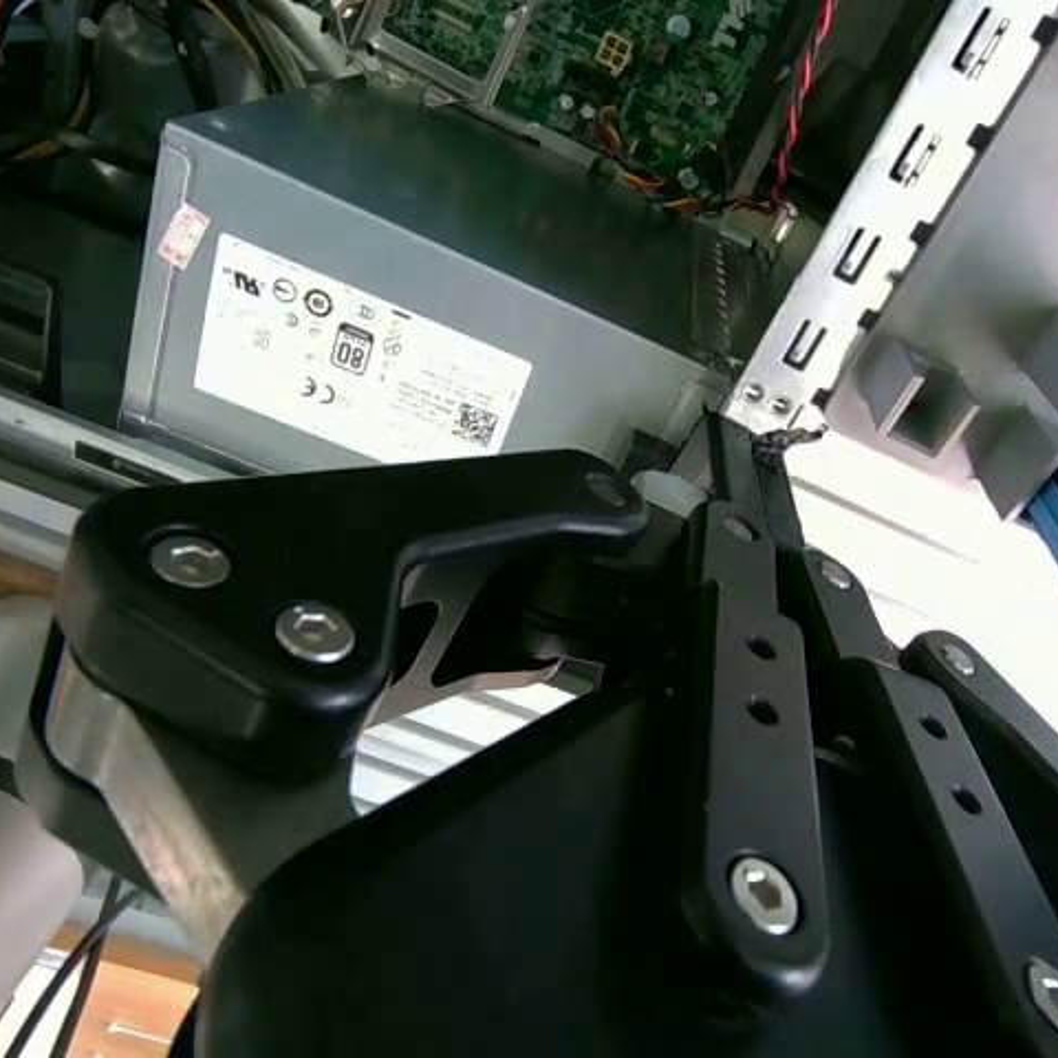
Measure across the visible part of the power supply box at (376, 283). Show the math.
Physical size ≈ 14.1 cm
Opposite edges: (147, 258), (714, 321)
Apparent size = √((714 - 147)² + (321 - 258)²) = 570 px
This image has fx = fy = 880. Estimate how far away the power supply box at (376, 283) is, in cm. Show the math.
Distance from the camera = focal length × physical size / apparent size = 880 × 14.1 / 570 = 21.8 cm
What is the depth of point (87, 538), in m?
0.072
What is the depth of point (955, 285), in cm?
35.1
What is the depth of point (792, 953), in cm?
6.0
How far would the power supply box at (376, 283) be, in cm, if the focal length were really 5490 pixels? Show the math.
Distance from the camera = focal length × physical size / apparent size = 5490 × 14.1 / 570 = 135.8 cm
